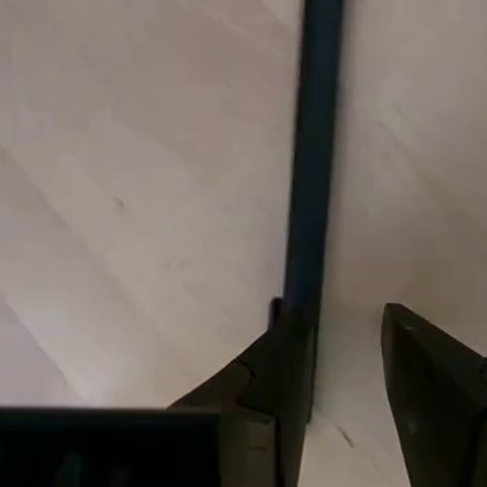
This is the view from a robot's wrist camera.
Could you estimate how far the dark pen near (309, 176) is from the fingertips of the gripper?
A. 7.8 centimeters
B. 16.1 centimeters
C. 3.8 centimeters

C.

